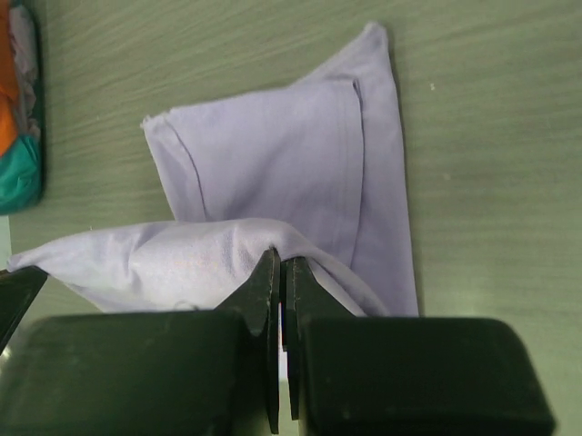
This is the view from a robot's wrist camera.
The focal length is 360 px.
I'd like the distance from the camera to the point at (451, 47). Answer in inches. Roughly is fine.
9
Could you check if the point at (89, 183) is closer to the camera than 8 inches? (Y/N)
N
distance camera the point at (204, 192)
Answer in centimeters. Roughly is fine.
35
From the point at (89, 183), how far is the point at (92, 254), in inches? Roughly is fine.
12
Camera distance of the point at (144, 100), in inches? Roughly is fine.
16
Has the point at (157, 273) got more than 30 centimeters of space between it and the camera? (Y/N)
N
